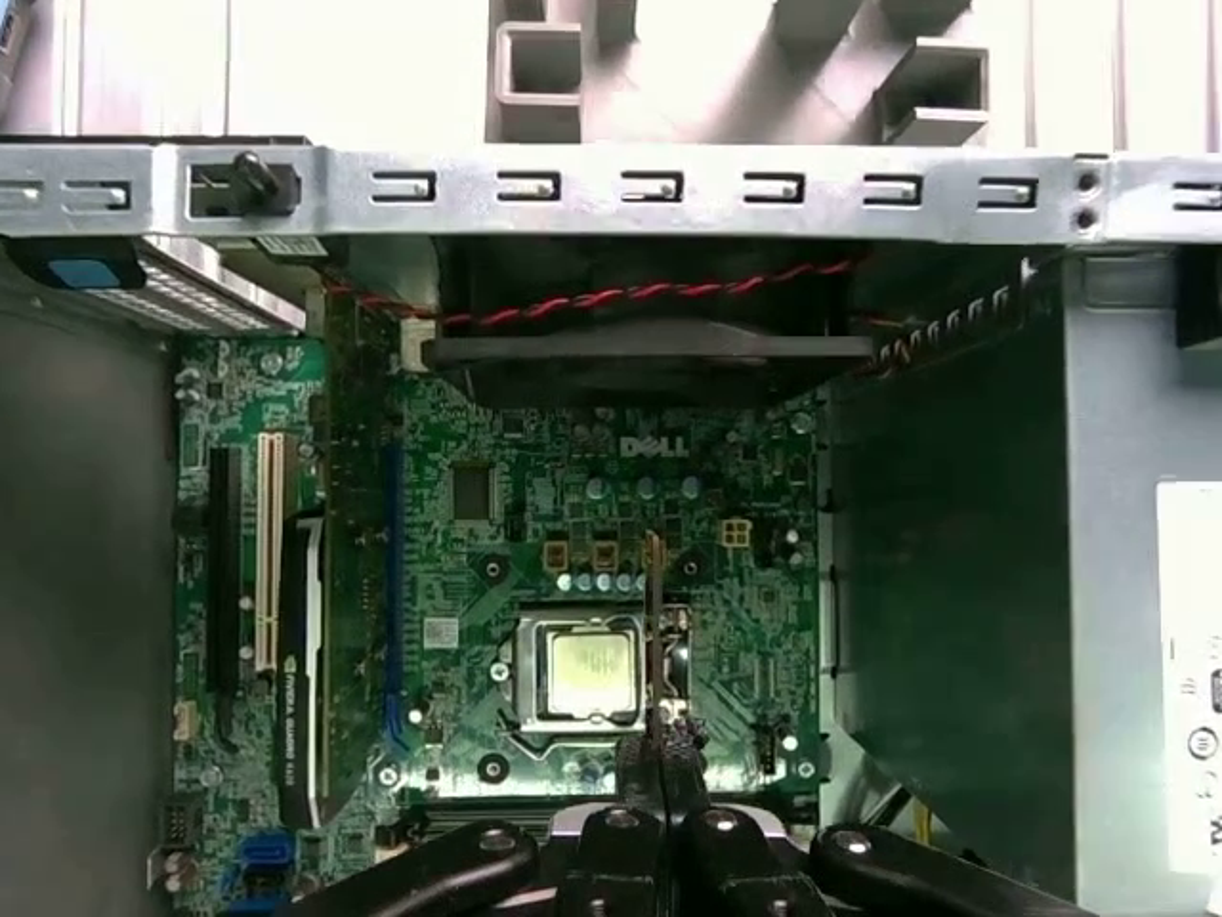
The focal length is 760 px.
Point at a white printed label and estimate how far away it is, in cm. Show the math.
Location: (1190, 505)
Edge pixels: (1189, 482), (1189, 872)
Size in pixels = 872 - 482 = 390 px
Actual size ~ 7.8 cm
Distance from the camera = focal length * actual size / size in pixels = 760 * 7.8 / 390 = 15.2 cm
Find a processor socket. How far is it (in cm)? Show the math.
Location: (579, 658)
Edge pixels: (578, 606), (578, 732)
Size in pixels = 732 - 606 = 126 px
Actual size ~ 4.7 cm
Distance from the camera = focal length * actual size / size in pixels = 760 * 4.7 / 126 = 28.3 cm
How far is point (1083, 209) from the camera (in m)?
0.14
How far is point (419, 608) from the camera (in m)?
0.29
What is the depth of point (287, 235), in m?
0.14
